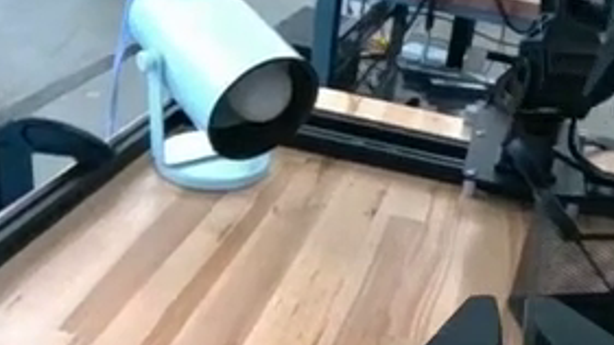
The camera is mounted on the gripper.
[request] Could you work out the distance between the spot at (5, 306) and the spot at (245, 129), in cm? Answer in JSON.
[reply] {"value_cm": 24.2}
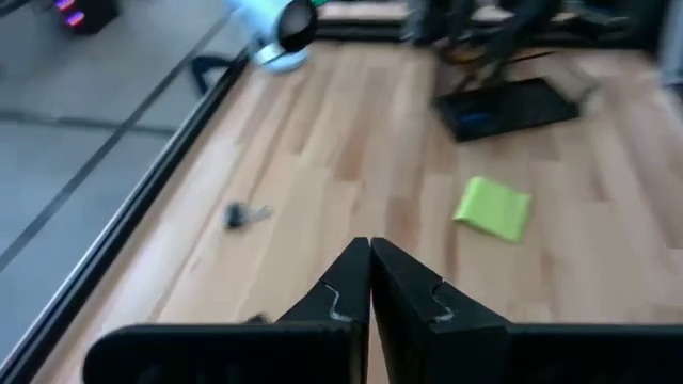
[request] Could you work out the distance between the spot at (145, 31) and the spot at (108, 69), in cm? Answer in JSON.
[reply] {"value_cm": 56.5}
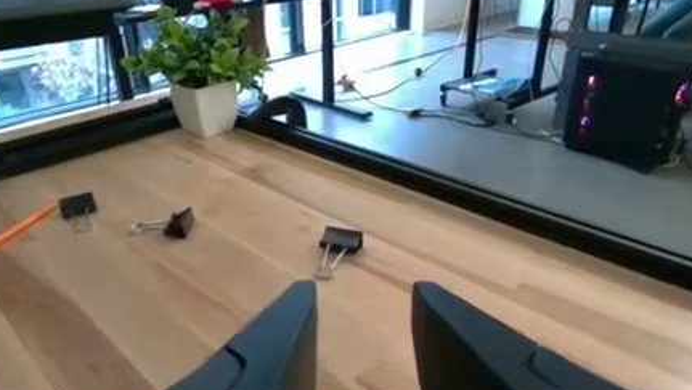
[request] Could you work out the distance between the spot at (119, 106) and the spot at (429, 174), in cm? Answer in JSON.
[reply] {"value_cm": 51.0}
